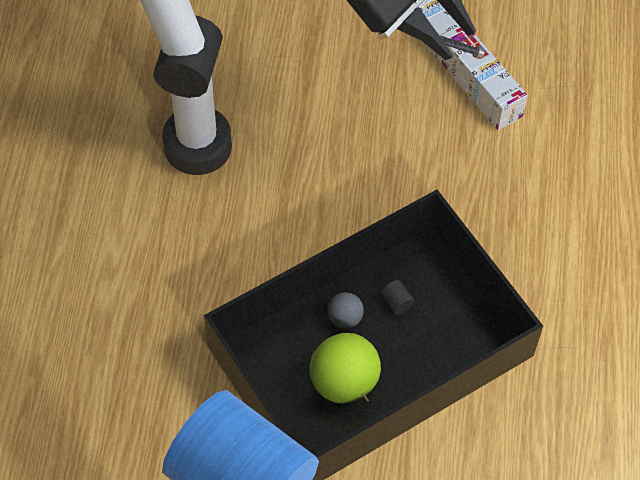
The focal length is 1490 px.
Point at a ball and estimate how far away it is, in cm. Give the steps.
Location: (345, 310)
Edge pixels: (328, 310), (363, 310)
Span in the image = 363 - 328 = 35 px
Physical span ≈ 3.8 cm
Distance from the camera = focal length · physical span / span in the image = 1490 · 3.8 / 35 = 161.8 cm
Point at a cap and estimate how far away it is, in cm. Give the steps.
Location: (397, 297)
Edge pixels: (388, 284), (407, 309)
Span in the image = √((407 - 388)² + (309 - 284)²) = 31 px
Physical span ≈ 3.6 cm
Distance from the camera = focal length · physical span / span in the image = 1490 · 3.6 / 31 = 173.0 cm
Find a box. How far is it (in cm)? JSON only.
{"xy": [477, 74], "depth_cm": 177.2}
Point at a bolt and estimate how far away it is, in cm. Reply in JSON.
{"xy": [476, 51], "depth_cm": 150.4}
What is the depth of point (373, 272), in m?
1.687
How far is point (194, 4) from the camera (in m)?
1.879
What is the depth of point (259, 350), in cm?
163.7
